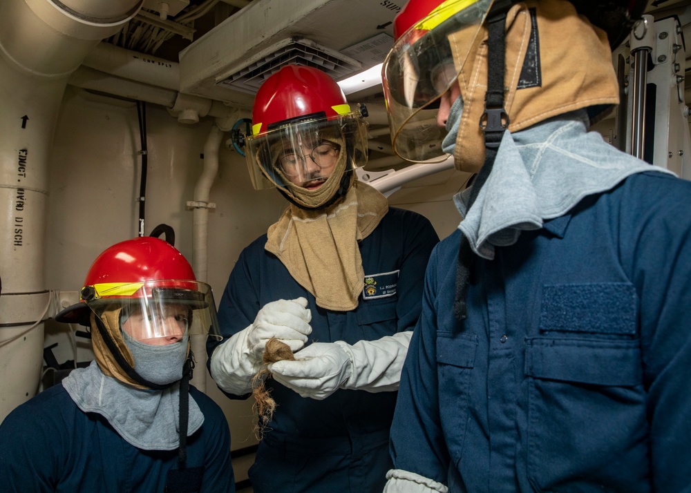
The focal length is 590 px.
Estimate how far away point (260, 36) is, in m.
1.456
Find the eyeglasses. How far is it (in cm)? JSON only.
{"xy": [316, 155], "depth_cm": 144.2}
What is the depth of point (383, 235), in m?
1.446
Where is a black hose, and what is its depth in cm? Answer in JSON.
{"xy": [144, 161], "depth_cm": 209.8}
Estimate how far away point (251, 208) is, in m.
2.428
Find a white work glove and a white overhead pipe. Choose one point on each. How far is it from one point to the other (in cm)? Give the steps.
White work glove: pixel (344, 366), depth ≈ 121.2 cm
White overhead pipe: pixel (401, 175), depth ≈ 178.5 cm
Gap across the image ≈ 49.2 cm
Depth gap = 178.5 - 121.2 = 57.3 cm
Total distance = sqrt(gap across the image^2 + depth gap^2) = sqrt(49.2^2 + 57.3^2) = 75.5 cm
